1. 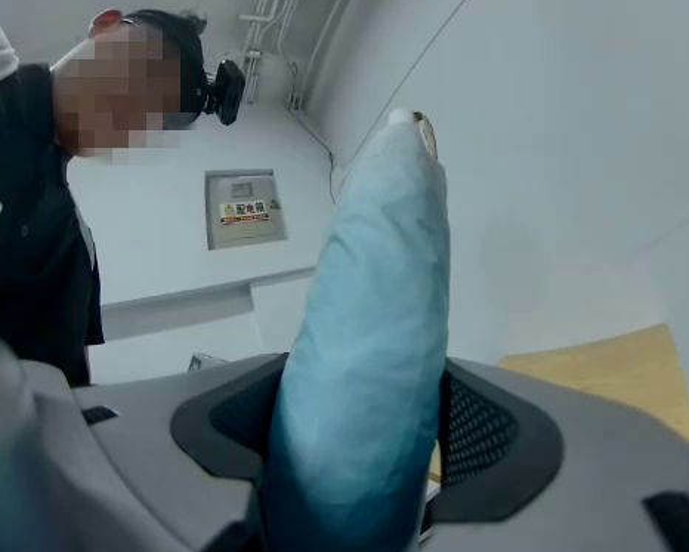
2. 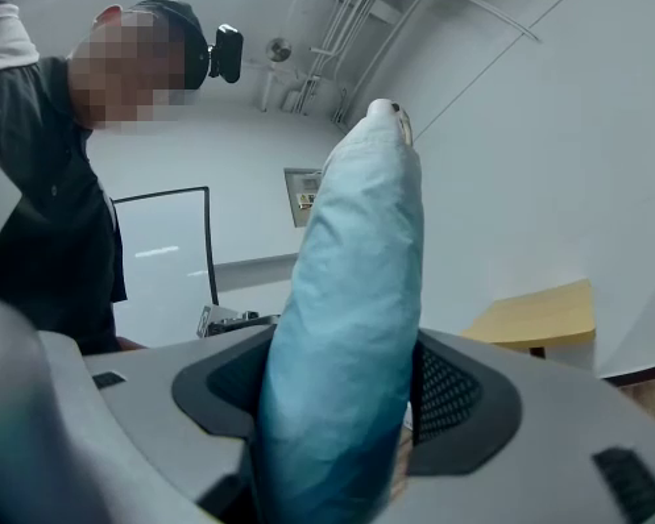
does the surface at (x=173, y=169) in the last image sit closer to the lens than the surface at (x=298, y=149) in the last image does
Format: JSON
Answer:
{"value": true}
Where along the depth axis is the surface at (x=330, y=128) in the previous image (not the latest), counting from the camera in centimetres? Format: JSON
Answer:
{"value_cm": 157.5}
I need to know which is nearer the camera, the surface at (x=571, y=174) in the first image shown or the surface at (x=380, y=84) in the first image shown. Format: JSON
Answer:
{"value": "surface at (x=571, y=174) in the first image shown"}
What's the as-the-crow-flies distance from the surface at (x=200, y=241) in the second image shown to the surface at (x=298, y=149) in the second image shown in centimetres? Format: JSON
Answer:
{"value_cm": 136.4}
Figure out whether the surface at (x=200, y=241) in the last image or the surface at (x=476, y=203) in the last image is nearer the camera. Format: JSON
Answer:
{"value": "surface at (x=200, y=241) in the last image"}
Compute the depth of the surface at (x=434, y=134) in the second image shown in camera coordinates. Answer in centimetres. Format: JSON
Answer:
{"value_cm": 120.9}
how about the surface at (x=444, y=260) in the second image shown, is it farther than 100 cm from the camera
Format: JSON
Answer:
{"value": true}
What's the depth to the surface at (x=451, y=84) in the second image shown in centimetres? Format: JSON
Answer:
{"value_cm": 93.1}
